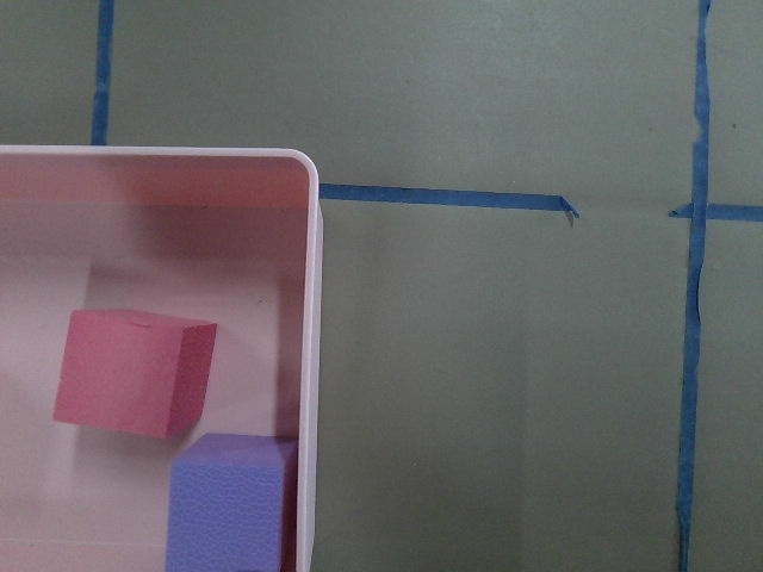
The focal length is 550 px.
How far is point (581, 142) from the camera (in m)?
0.364
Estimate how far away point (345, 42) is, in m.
0.367
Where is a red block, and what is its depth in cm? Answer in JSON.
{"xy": [136, 366], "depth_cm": 29.9}
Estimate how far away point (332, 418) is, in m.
0.359
